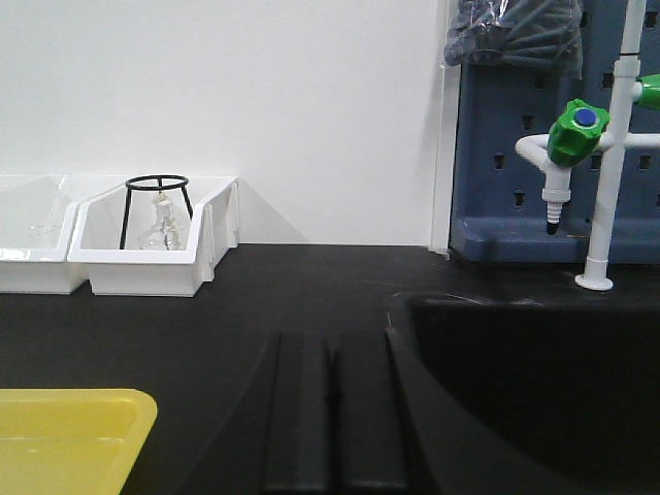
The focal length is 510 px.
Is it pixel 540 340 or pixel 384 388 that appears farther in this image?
pixel 540 340

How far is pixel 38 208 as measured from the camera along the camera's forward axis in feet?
2.577

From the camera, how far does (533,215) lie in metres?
0.777

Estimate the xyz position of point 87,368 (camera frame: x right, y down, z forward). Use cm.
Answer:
(-23.2, 13.1, 49.3)

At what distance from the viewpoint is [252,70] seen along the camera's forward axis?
2.515 feet

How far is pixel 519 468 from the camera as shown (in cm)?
6.8

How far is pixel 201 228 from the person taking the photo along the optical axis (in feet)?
2.064

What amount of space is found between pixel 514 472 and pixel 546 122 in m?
0.756

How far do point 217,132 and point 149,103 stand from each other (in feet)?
0.364

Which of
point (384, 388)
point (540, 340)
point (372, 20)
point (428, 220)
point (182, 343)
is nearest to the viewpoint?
point (384, 388)

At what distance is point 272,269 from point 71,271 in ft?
0.845

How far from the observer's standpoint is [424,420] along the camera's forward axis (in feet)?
0.261

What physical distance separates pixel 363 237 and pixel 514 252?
237mm

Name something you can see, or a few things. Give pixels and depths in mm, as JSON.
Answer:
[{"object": "green knob", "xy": [574, 130], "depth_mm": 436}, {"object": "black sink basin", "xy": [536, 382], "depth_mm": 646}, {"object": "tray", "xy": [62, 432], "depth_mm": 392}]

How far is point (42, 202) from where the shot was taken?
0.794m

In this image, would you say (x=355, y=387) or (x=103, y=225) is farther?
(x=103, y=225)

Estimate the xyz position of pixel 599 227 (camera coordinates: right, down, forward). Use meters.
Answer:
(0.340, -0.007, 0.645)

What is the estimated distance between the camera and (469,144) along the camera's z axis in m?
0.752
